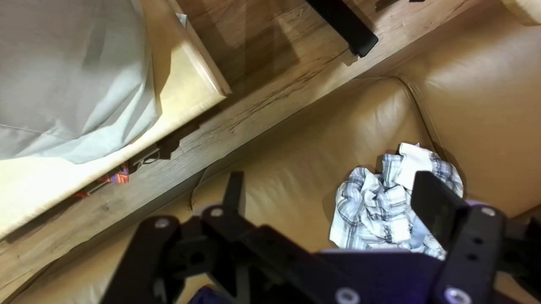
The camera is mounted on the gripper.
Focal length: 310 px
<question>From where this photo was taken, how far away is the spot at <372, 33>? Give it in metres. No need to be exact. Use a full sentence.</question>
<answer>Relative to the camera, the spot at <372, 33> sits at a depth of 1.04 m.</answer>
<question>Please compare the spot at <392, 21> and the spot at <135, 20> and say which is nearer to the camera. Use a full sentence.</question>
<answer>In the depth comparison of the spot at <392, 21> and the spot at <135, 20>, the closer one is the spot at <135, 20>.</answer>
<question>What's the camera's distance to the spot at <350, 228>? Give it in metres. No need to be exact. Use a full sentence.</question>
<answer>In this image, the depth of the spot at <350, 228> is roughly 0.69 m.</answer>
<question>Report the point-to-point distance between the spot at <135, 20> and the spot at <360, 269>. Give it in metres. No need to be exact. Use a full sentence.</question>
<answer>The distance of the spot at <135, 20> from the spot at <360, 269> is about 0.62 m.</answer>
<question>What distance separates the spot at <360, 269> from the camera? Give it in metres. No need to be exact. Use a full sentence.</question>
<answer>The z-distance from the camera to the spot at <360, 269> is 0.09 m.</answer>
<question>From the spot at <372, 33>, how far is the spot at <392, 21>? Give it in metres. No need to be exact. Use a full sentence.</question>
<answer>The spot at <372, 33> and the spot at <392, 21> are 0.14 m apart.</answer>
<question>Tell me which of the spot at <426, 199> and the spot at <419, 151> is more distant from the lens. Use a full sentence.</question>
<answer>Looking at the spot at <426, 199> and the spot at <419, 151>, the one further back is the spot at <419, 151>.</answer>
